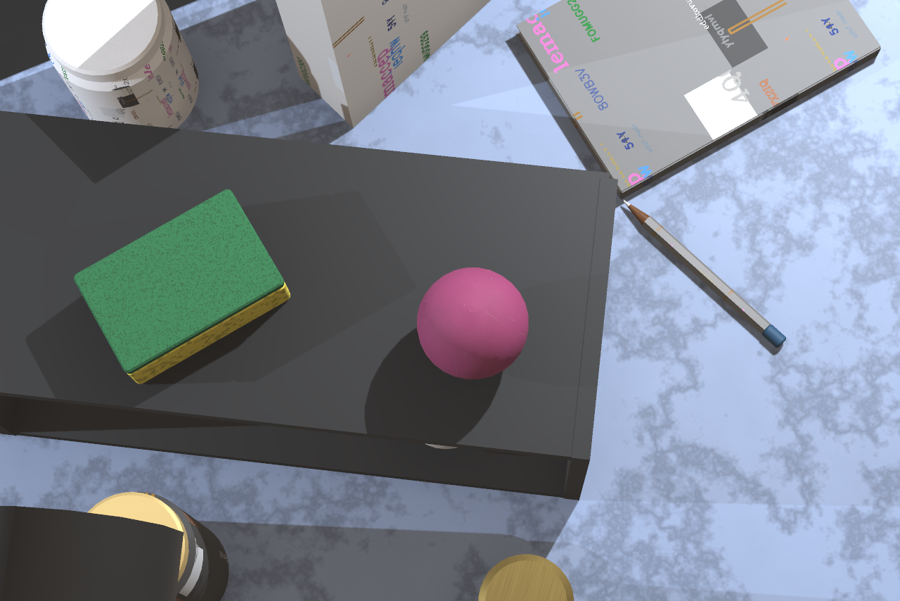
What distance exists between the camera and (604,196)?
96.1 centimetres

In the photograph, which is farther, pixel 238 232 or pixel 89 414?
pixel 89 414

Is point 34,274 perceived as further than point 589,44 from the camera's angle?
No

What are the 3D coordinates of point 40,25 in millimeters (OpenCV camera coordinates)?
(-509, -341, 2082)

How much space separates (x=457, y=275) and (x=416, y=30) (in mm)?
257

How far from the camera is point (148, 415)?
1.085 metres

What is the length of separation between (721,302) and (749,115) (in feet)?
0.419

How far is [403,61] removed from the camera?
3.677 ft

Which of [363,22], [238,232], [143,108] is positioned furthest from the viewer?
[143,108]

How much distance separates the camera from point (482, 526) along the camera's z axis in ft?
3.506

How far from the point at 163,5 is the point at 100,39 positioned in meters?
0.049

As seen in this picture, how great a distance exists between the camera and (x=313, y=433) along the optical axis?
107.8 cm

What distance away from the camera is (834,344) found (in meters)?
1.091

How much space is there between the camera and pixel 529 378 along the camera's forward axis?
36.82 inches

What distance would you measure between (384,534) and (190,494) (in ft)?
0.421

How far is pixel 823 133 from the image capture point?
1.129 m

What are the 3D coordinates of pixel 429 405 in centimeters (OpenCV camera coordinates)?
(-1.1, 5.8, 93.3)

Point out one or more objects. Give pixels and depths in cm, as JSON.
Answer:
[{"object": "ball", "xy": [472, 323], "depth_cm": 88.2}, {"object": "pencil", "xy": [709, 277], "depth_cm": 109.7}]
